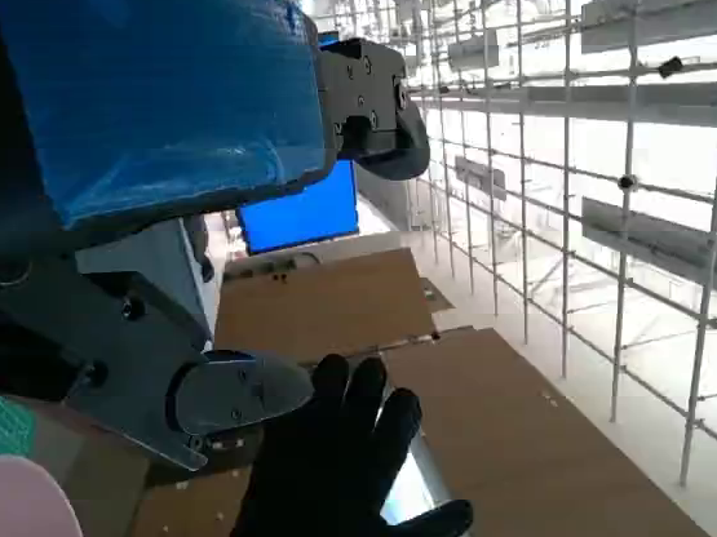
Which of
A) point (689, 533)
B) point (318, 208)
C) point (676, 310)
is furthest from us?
point (676, 310)

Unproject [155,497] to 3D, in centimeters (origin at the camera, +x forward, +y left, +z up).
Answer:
(270.7, 111.7, -126.4)

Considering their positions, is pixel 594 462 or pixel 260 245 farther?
pixel 594 462

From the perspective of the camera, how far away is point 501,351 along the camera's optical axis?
11.676 feet

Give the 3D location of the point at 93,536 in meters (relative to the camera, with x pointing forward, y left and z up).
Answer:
(2.135, 1.161, -1.176)

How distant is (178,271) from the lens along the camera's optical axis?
1109 mm

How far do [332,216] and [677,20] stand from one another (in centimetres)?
210.5

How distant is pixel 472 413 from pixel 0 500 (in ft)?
9.756

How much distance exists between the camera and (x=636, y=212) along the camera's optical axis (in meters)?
3.087

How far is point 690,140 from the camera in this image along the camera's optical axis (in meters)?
2.669

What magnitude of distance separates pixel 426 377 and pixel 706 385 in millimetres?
1562

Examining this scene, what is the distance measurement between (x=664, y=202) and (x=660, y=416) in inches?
49.41

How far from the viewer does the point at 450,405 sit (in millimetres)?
3098

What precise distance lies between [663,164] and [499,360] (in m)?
1.529

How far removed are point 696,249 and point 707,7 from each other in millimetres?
1173

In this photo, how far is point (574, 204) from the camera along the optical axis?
3646 mm

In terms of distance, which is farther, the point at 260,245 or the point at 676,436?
the point at 676,436

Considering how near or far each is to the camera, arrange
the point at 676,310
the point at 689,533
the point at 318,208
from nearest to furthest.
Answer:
the point at 318,208 < the point at 689,533 < the point at 676,310

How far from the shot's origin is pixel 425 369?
3436mm

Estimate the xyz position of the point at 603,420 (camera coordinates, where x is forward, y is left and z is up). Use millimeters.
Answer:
(3085, -1477, -917)

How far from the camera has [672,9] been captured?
245.4 centimetres

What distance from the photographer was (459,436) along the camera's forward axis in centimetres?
286.0
